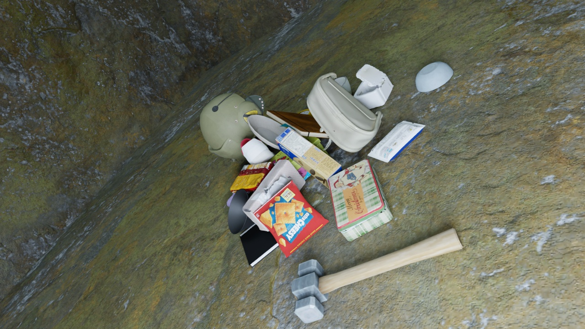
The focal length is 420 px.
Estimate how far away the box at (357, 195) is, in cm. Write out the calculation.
Endpoints: (341, 171), (372, 230)
Real size: about 15.1 cm
Size in pixels = sqrt((372 - 341)^2 + (230 - 171)^2) = 67 px
Distance from the camera = focal length * real size / size in pixels = 420 * 15.1 / 67 = 94.7 cm
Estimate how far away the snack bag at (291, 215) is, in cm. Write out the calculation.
Endpoints: (272, 197), (307, 240)
Real size: about 13.5 cm
Size in pixels = sqrt((307 - 272)^2 + (240 - 197)^2) = 55 px
Distance from the camera = focal length * real size / size in pixels = 420 * 13.5 / 55 = 103.1 cm
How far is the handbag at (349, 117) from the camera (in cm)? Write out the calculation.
Endpoints: (312, 87), (372, 138)
Real size: about 22.0 cm
Size in pixels = sqrt((372 - 312)^2 + (138 - 87)^2) = 79 px
Distance from the camera = focal length * real size / size in pixels = 420 * 22.0 / 79 = 117.0 cm
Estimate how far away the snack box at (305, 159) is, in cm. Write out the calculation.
Endpoints: (280, 134), (332, 175)
Real size: about 17.8 cm
Size in pixels = sqrt((332 - 280)^2 + (175 - 134)^2) = 66 px
Distance from the camera = focal length * real size / size in pixels = 420 * 17.8 / 66 = 113.3 cm
